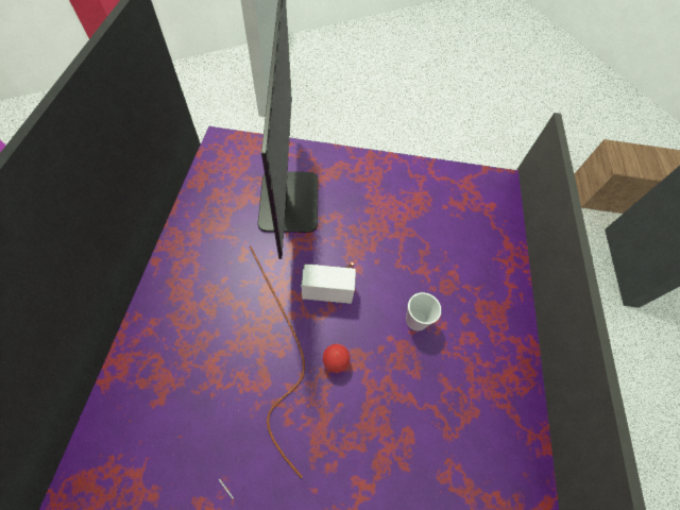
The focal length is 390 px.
Operator: In terms of distance from the camera, by what margin does the monitor at x=298, y=182 exceed the cup at x=422, y=311? Round it.
Robot: 19 cm
Operator: How long would a straight line from the cup at x=422, y=311 to the monitor at x=298, y=182 be? Round it.
Robot: 53 cm
Operator: Between the block at x=327, y=284 and pixel x=324, y=133, what's the distance? Round it.
Robot: 160 cm
Operator: Report the depth value at pixel x=573, y=126. Round it.
Robot: 247 cm
